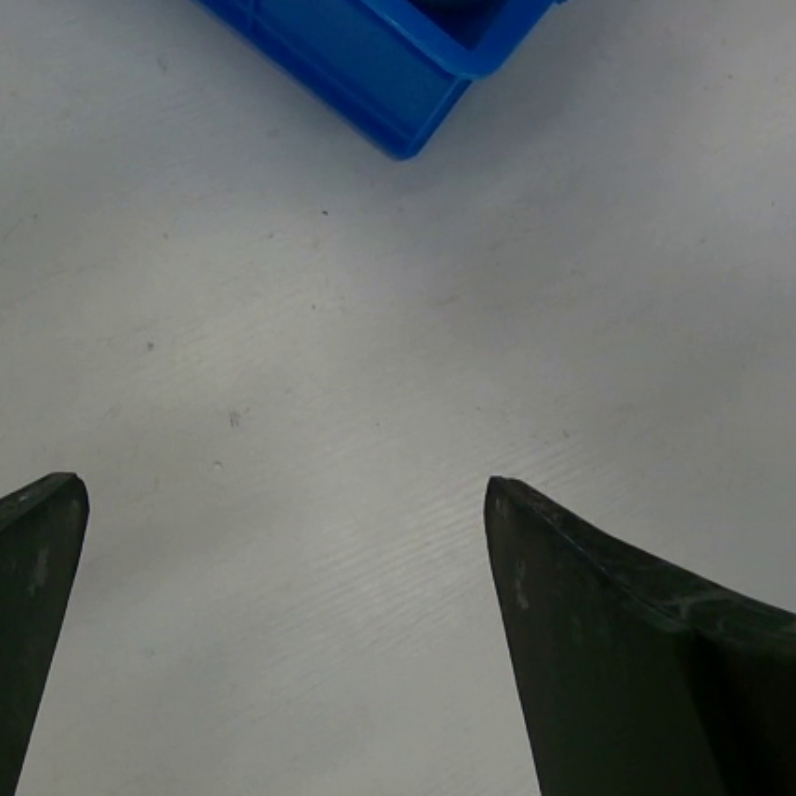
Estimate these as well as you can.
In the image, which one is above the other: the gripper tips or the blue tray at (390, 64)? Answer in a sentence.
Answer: The blue tray at (390, 64) appears above the gripper tips in the image.
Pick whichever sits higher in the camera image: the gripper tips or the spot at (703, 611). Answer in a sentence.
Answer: In the camera image, the gripper tips appear higher than the spot at (703, 611).
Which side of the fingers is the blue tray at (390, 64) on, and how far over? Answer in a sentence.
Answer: The sideways correction needed to align the end effector with the blue tray at (390, 64) is 3.3 cm right.
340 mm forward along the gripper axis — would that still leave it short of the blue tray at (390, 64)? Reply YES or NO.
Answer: NO
